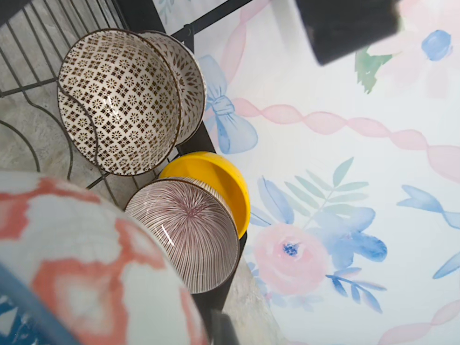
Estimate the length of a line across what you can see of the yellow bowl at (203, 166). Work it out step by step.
Actual size ~ 9.4 cm
Edges: (179, 157), (250, 211)
Apparent size = sqrt((250 - 179)**2 + (211 - 157)**2) = 89 px
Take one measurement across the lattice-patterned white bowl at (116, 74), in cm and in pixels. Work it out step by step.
Actual size ~ 10.8 cm
Edges: (58, 102), (180, 102)
Apparent size = 180 - 58 = 122 px
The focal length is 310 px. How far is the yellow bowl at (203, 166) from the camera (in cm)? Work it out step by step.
Depth = focal length * actual size / apparent size = 310 * 9.4 / 89 = 32.7 cm
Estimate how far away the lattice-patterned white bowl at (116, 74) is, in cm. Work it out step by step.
Depth = focal length * actual size / apparent size = 310 * 10.8 / 122 = 27.4 cm
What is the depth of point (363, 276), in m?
0.497
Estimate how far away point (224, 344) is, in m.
0.077
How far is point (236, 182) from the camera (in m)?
0.346
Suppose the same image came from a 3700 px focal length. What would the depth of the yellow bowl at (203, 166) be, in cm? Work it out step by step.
Depth = focal length * actual size / apparent size = 3700 * 9.4 / 89 = 390.8 cm
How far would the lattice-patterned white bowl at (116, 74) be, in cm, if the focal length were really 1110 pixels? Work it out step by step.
Depth = focal length * actual size / apparent size = 1110 * 10.8 / 122 = 98.3 cm
